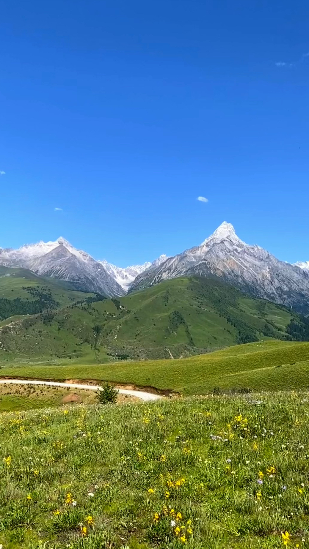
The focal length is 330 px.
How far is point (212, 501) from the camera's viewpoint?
9405 millimetres

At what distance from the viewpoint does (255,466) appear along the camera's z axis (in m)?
10.9

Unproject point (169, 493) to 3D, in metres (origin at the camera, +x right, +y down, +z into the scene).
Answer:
(0.42, 6.38, 9.62)

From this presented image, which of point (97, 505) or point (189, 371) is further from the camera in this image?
point (189, 371)

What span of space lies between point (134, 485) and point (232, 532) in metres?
3.51

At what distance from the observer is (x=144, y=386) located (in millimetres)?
76909

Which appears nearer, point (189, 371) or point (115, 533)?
point (115, 533)

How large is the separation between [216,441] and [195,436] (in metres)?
1.12

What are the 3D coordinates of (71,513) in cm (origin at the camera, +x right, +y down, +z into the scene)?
(-224, 650, 899)

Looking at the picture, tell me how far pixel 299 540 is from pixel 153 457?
577 centimetres

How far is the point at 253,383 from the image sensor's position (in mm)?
56161

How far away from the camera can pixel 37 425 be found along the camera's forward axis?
705 inches

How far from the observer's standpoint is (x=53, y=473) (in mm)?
11521

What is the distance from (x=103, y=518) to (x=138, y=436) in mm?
5517

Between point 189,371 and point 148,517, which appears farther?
point 189,371

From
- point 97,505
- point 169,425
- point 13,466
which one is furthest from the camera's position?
point 169,425

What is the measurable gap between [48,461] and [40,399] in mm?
69387

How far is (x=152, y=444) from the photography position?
13.2m

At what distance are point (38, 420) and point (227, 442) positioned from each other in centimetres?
1143

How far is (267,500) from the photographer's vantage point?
9.18 metres

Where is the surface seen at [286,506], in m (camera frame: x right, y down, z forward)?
(3.43, 6.09, 8.70)

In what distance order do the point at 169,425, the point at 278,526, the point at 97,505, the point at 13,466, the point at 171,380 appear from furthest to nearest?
the point at 171,380 > the point at 169,425 > the point at 13,466 > the point at 97,505 > the point at 278,526

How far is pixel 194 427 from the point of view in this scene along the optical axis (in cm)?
1463
